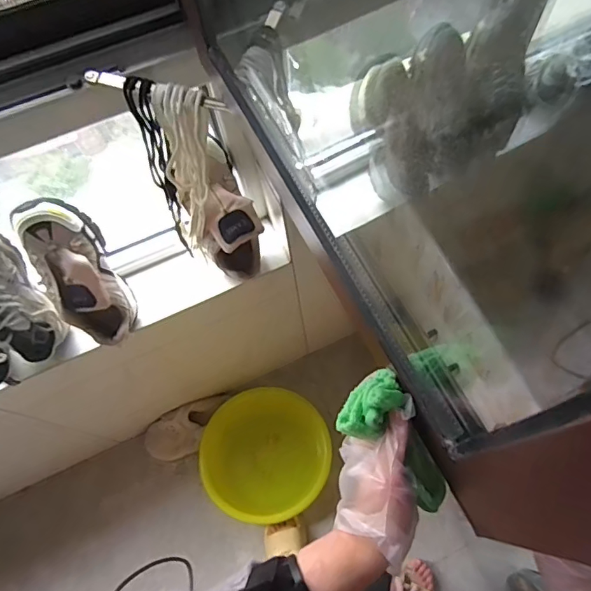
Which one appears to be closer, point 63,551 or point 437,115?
point 437,115

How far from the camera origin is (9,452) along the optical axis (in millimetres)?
1329

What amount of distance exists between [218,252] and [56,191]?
374mm

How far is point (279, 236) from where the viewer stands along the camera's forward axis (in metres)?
0.955

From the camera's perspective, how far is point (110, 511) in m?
1.494

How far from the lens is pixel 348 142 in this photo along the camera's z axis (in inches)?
40.87

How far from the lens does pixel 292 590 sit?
343 millimetres

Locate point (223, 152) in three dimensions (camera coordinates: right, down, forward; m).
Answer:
(-0.110, -0.222, 0.783)

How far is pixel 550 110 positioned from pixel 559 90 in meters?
0.040

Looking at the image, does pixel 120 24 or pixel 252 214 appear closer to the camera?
pixel 120 24

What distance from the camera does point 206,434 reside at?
4.451ft

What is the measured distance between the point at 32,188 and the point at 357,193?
2.053ft

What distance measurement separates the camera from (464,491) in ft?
1.240

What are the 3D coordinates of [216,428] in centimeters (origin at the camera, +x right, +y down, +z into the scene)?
(-21.7, 37.2, 136.3)

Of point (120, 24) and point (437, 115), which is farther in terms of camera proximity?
point (437, 115)

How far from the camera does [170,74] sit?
64.4 cm

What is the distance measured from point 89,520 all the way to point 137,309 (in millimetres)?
917

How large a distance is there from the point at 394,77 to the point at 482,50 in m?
0.157

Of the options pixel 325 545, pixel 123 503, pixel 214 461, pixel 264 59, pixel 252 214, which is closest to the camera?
pixel 325 545

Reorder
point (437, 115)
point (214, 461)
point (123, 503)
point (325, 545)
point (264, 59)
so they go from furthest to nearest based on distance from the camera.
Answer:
point (123, 503) → point (214, 461) → point (437, 115) → point (264, 59) → point (325, 545)

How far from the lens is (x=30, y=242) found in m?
0.754

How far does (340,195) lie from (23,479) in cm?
118.2

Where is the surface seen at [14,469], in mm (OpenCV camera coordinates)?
(-764, 479, 1373)
